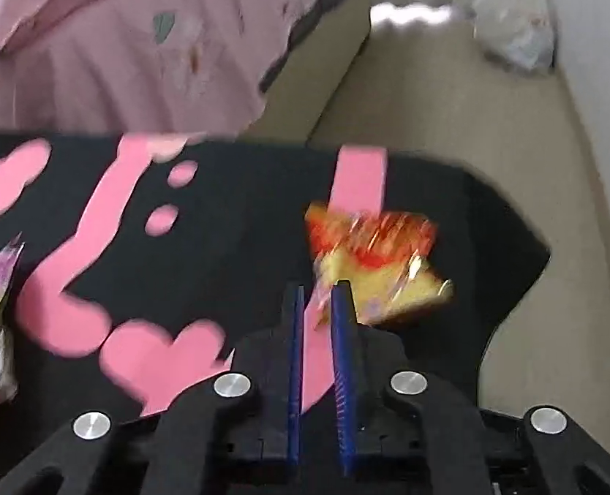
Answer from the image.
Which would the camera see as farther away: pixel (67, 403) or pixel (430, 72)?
pixel (430, 72)
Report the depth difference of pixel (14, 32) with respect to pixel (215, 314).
approximately 98 millimeters
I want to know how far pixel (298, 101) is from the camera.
approximately 981 millimeters
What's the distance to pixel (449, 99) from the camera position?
approximately 1282 millimeters
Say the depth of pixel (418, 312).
approximately 216 millimeters
